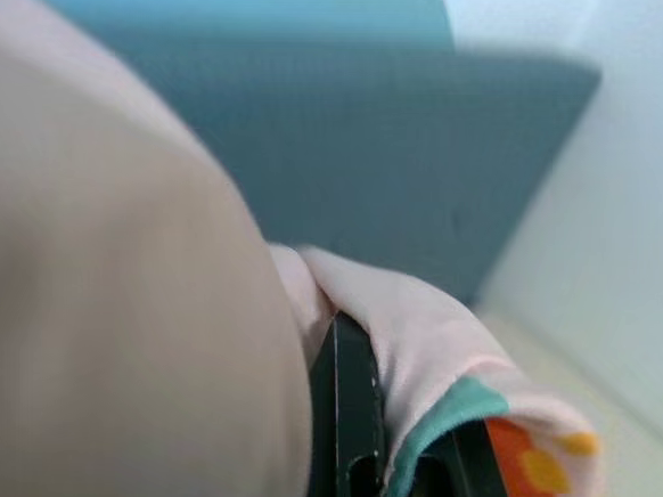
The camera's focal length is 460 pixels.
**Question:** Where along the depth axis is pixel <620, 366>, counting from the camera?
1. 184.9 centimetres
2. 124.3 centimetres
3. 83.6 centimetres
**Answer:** 3

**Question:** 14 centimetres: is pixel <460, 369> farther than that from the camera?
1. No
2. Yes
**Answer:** 1

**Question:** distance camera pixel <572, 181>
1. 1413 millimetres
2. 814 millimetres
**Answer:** 2

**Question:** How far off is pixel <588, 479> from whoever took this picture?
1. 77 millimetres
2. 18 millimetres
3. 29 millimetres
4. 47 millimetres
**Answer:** 1

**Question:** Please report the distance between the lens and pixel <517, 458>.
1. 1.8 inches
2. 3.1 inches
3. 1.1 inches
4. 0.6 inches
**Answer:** 2

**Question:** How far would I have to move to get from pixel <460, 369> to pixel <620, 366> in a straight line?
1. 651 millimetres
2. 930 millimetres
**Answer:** 2

